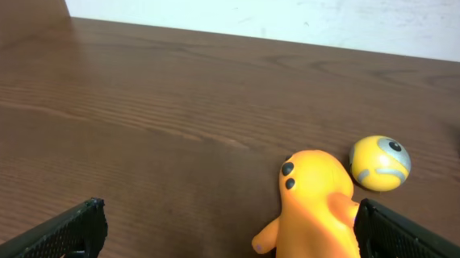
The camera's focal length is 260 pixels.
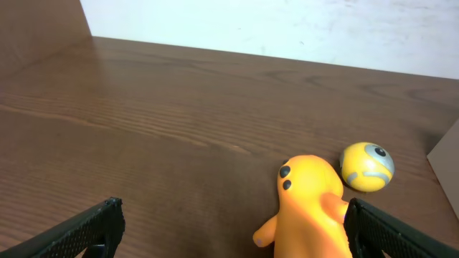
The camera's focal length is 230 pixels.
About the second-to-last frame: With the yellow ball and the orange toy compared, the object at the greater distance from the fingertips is the yellow ball.
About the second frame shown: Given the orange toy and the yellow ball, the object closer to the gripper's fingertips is the orange toy.
